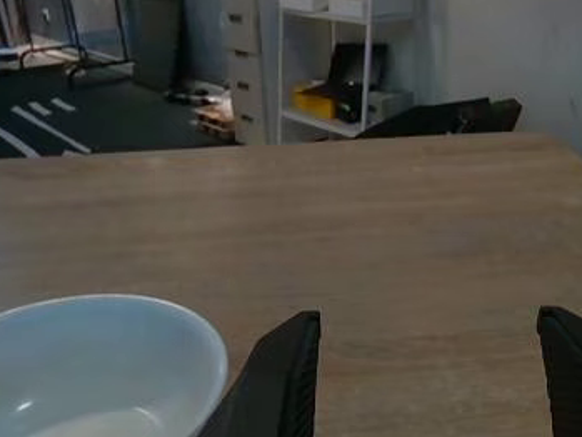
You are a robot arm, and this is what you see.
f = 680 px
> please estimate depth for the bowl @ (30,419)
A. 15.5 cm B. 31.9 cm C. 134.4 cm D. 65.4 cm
B
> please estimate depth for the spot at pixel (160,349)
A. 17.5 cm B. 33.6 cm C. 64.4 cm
B
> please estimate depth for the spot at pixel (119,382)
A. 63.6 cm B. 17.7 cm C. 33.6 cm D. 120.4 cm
C
